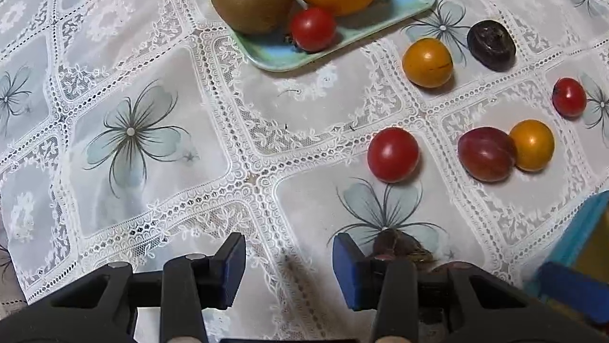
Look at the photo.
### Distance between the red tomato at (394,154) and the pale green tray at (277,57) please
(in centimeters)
Looks like 11.1 centimeters.

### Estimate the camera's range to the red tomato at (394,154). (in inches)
That's 8.2 inches.

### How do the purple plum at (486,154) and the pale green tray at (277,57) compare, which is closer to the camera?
It looks like the purple plum is nearer.

